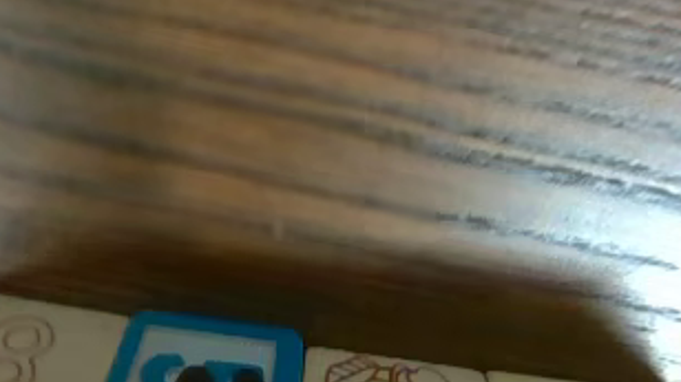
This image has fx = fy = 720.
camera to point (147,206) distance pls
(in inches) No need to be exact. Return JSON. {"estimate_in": 5}
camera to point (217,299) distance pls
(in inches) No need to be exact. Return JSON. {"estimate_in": 5}
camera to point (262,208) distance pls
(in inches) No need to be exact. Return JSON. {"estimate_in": 5}
